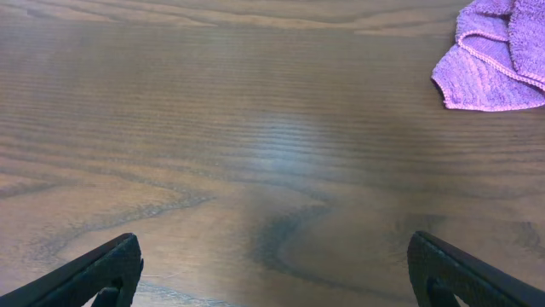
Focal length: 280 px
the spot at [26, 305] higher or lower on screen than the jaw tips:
lower
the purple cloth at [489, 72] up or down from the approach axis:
up
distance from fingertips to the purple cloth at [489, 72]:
10.2in
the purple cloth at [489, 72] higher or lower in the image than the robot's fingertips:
higher
